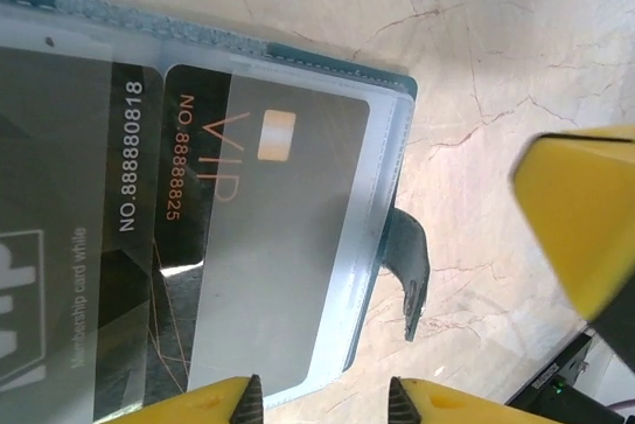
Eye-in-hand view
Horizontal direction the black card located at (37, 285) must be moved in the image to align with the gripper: right.
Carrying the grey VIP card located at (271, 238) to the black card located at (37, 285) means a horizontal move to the left in the frame.
